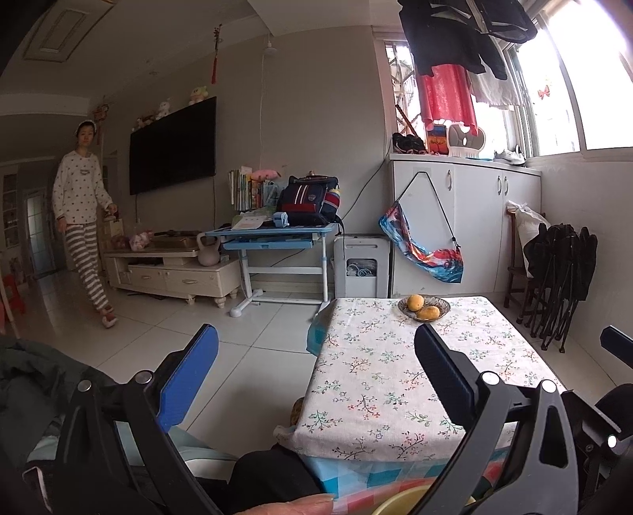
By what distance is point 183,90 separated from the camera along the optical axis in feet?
5.41

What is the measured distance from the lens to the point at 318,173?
1.67 metres

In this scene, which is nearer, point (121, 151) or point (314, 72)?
point (314, 72)

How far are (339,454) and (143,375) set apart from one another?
1.075 feet

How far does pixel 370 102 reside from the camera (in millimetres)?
1463

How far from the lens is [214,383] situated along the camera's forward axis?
0.91 m

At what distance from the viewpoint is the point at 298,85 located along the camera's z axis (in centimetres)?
149.8

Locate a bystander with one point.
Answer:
[81, 214]

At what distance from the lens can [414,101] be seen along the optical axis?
1609mm

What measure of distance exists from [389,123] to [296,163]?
761 millimetres

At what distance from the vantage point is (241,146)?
1.70 meters

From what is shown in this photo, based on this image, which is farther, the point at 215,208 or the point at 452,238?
the point at 215,208

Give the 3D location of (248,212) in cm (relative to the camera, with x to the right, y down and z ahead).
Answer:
(-44.8, -30.2, 157.7)

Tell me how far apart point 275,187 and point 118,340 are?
1.55 m

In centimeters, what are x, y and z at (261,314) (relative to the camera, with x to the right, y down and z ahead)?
(-35.8, 38.2, 158.2)

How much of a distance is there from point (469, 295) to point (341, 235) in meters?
0.99

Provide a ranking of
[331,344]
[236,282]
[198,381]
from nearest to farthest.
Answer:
[198,381] → [331,344] → [236,282]

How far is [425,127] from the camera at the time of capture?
1285 mm
